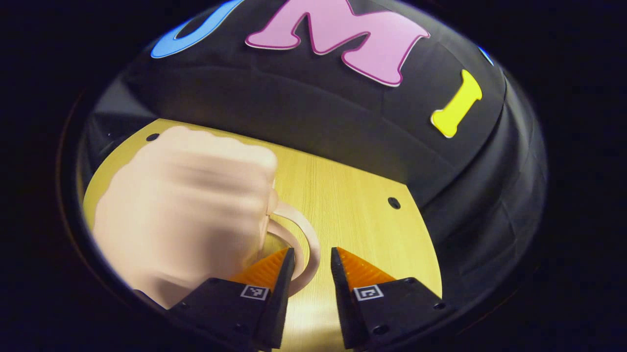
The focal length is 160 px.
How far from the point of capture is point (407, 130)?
0.374 meters

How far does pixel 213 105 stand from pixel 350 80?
1.201ft

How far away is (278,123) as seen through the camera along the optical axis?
1.282 ft

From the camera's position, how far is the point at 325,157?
1.640 feet

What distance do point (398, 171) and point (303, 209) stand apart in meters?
0.398

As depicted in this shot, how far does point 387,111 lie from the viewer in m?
0.333

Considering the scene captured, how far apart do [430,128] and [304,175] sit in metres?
0.421

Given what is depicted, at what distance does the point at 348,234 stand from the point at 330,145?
0.940 ft

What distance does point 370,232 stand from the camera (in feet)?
1.173

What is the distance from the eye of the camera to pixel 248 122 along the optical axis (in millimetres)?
390

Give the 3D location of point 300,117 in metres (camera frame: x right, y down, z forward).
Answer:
(-0.031, -0.180, 0.370)

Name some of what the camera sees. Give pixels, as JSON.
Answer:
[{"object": "suitcase", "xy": [186, 220]}]

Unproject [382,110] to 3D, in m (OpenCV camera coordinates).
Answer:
(0.177, -0.197, 0.334)

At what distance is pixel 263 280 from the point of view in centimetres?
7.7

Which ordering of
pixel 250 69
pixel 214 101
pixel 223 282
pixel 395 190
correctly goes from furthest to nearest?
pixel 395 190
pixel 214 101
pixel 250 69
pixel 223 282

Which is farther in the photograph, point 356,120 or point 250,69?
point 356,120

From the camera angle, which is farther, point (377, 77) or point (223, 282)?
point (377, 77)

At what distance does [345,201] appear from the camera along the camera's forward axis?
41.2cm
